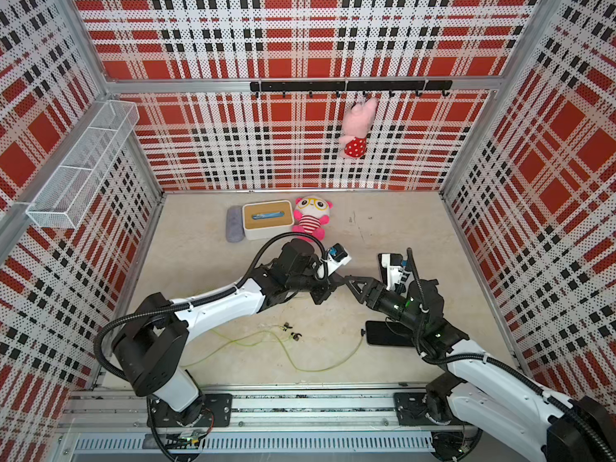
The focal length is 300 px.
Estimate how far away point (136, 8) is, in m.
0.772
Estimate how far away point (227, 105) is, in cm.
98.4
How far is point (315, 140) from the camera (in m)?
1.115
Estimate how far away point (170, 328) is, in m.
0.441
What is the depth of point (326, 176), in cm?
126.0
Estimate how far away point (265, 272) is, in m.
0.648
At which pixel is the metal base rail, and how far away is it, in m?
(301, 421), 0.744 m
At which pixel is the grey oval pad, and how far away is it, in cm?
(235, 233), 107.3 cm
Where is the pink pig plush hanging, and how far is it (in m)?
(353, 143), 0.994 m
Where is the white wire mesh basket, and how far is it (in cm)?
(62, 202), 69.6 cm
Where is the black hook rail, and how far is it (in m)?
(365, 86), 0.890 m
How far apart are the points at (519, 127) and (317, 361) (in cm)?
88.4
